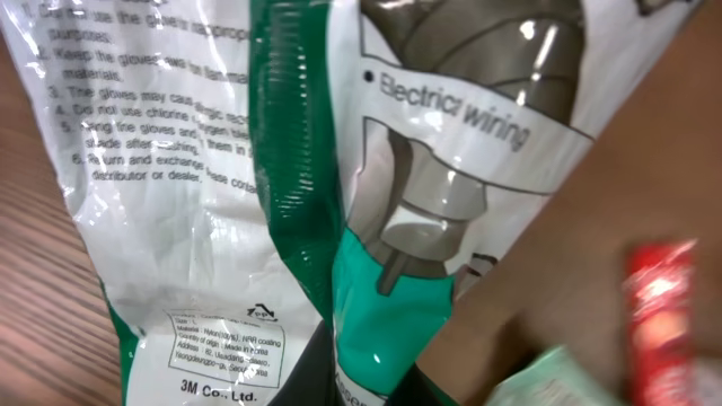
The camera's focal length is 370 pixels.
> What's the distance from my viewpoint to the surface at (625, 192)?
a. 0.37 meters
b. 0.24 meters
c. 0.86 meters
d. 0.56 meters
b
> Estimate how far the surface at (78, 332) lies from the surface at (23, 139) in the physical scene.
a. 0.23 meters
b. 0.13 meters
b
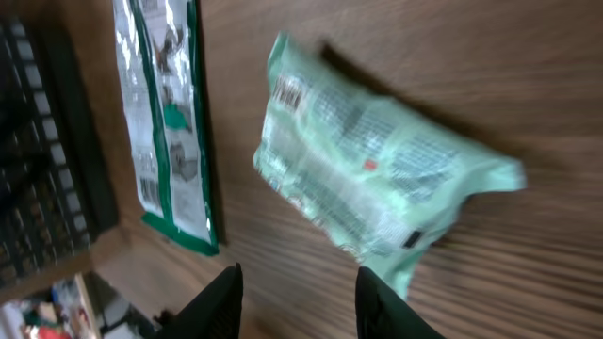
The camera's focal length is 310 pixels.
> What's the distance from my viewpoint to the surface at (571, 179)?
a. 0.11 meters
b. 0.17 meters
a
> Estimate how far the surface at (399, 35) lies from the surface at (547, 206) in the physical scene.
a. 0.14 meters
b. 0.09 meters
b
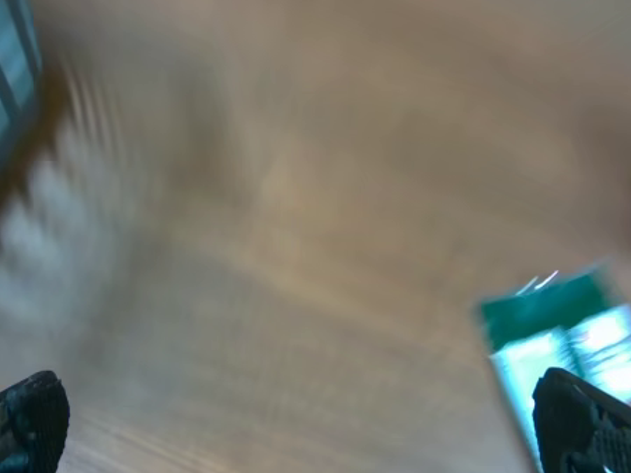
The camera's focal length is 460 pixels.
> What's the distance from my viewpoint to the surface at (295, 31)?
a. 1.02 meters
b. 0.63 meters
c. 0.39 meters
d. 0.24 meters
c
> Estimate how far the surface at (7, 286) lies from the surface at (360, 330) in the physical scene.
a. 0.13 meters
b. 0.23 meters
b
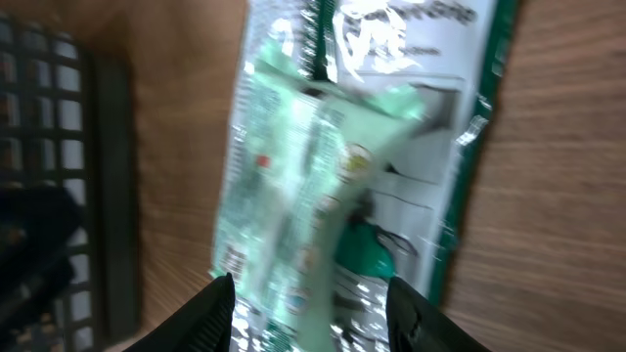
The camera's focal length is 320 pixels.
> What's the distance from my viewpoint to the surface at (547, 33)?
a. 0.22 meters
b. 0.10 meters
b
> Estimate how far the surface at (235, 217) lies from the surface at (547, 33) in the physical scene.
a. 0.14 meters
b. 0.27 meters
a
